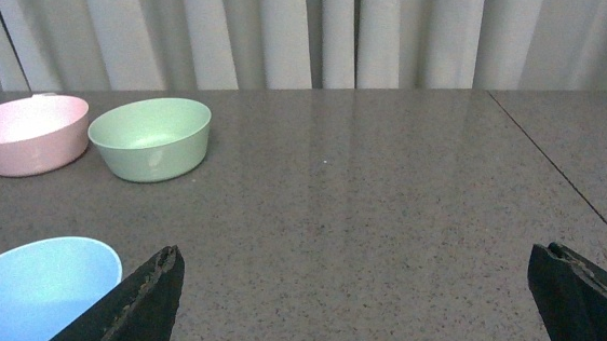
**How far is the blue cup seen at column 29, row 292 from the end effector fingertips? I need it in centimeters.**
20.5 cm

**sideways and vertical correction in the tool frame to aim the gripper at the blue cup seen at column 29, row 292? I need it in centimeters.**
15.6 cm left; 10.5 cm down

